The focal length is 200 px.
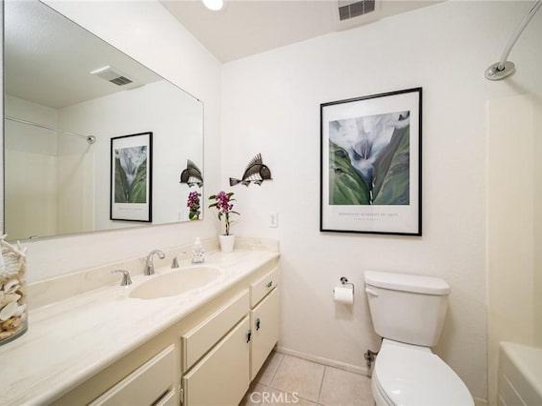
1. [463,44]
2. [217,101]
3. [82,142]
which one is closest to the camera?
[82,142]

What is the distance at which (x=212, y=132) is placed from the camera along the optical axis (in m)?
1.74

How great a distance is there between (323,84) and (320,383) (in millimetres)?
2088

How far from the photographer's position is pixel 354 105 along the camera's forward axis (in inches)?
55.1

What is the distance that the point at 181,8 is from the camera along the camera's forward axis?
1319mm

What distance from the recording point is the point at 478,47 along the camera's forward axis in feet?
3.82

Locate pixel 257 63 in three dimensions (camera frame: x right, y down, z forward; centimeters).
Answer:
(-11, -116, 171)

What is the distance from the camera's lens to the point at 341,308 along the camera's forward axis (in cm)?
145

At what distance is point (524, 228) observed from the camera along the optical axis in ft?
3.57

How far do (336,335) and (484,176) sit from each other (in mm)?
1393

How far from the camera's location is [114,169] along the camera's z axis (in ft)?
3.61

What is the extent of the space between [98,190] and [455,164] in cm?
198

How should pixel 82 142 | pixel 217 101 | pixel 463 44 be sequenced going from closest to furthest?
pixel 82 142
pixel 463 44
pixel 217 101

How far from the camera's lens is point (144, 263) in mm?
1173

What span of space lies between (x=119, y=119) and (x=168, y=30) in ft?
2.36

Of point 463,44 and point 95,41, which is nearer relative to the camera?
point 95,41

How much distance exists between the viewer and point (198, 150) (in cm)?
160

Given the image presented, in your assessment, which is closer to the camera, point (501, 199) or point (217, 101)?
point (501, 199)

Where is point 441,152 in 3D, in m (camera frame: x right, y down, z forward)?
(1.05, -0.31, 1.23)

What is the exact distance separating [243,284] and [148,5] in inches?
67.6

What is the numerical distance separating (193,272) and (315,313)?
94 centimetres

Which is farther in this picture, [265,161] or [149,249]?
[265,161]

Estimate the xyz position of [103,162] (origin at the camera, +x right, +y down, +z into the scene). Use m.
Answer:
(-0.84, -0.20, 1.06)
